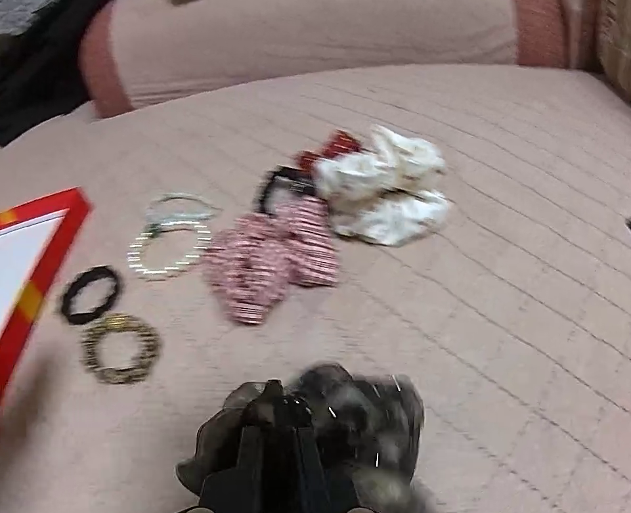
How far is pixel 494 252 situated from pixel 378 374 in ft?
0.401

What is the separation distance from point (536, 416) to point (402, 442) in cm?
10.2

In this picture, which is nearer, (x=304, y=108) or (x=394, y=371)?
(x=394, y=371)

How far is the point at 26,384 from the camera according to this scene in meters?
0.230

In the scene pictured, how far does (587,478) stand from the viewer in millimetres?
142

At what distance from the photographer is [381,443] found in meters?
0.117

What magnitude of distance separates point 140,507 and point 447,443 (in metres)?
0.161

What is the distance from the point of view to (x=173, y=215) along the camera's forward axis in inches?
13.40

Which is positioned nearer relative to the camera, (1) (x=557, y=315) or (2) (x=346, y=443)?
(2) (x=346, y=443)

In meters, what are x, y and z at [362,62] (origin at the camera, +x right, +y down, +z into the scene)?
(0.075, -0.292, 0.553)

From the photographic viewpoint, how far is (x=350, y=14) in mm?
510

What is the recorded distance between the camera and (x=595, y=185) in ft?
0.966

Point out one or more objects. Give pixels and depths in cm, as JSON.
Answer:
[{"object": "dark scrunchie", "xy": [344, 425], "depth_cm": 11.7}]

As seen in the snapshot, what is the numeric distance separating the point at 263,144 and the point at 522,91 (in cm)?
33.1

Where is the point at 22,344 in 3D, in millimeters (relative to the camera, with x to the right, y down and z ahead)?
(-230, 60, 252)

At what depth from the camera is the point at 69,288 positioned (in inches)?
11.32

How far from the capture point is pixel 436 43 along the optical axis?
52.1cm
